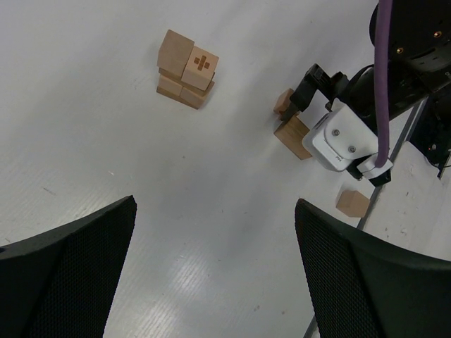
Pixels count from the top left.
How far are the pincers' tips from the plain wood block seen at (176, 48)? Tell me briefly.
About 20.1 centimetres.
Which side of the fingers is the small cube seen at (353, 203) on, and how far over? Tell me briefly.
From here, 19.5 centimetres to the right.
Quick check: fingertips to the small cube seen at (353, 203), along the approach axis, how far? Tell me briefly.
Around 14.2 centimetres forward.
